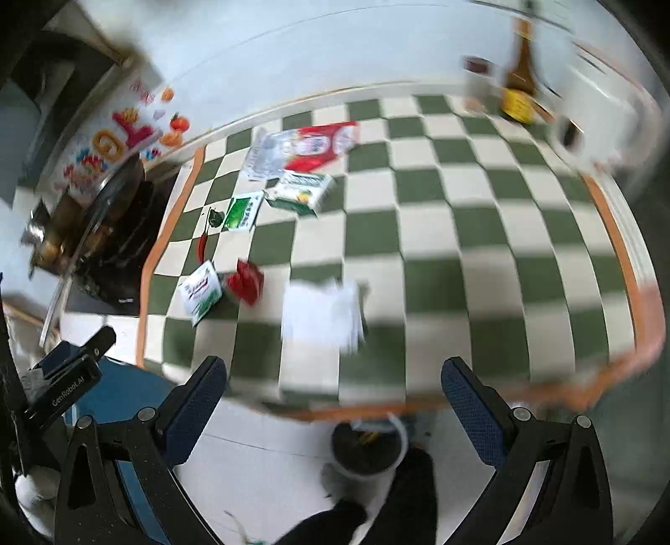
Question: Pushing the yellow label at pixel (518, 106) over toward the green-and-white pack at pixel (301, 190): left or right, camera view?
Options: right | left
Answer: left

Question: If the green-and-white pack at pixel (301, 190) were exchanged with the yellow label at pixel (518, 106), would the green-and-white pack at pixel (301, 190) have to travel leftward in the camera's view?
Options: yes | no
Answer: no

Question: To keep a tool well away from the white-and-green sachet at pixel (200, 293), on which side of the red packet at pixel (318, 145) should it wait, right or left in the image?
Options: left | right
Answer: right

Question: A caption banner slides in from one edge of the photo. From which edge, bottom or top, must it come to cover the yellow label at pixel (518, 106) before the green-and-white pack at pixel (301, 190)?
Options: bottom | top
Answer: top

